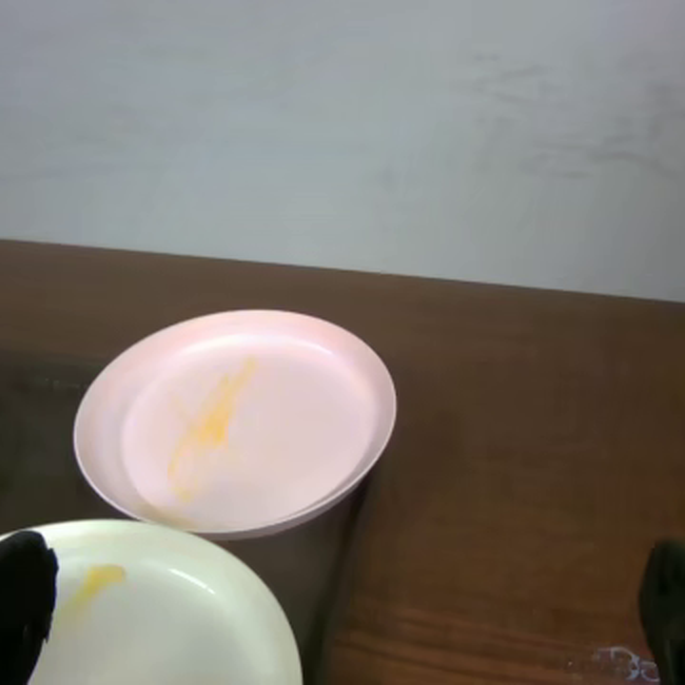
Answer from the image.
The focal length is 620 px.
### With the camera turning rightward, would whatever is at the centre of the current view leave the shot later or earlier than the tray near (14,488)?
later

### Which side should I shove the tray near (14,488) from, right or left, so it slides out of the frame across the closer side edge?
right

